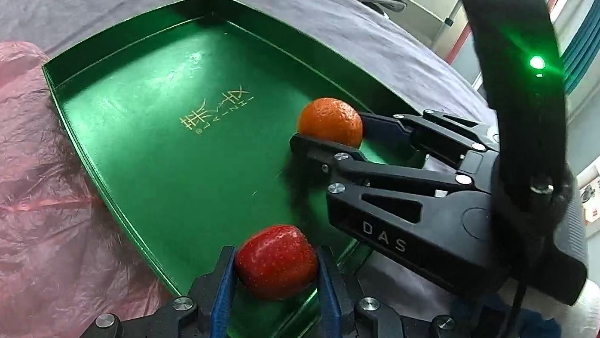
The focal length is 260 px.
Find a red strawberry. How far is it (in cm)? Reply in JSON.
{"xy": [277, 261], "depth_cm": 10.4}
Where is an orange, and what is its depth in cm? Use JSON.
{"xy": [331, 121], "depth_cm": 15.5}
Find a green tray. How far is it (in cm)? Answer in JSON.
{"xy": [135, 119], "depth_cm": 17.8}
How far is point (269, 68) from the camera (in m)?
0.23
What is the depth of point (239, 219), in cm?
15.5
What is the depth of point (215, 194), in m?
0.16
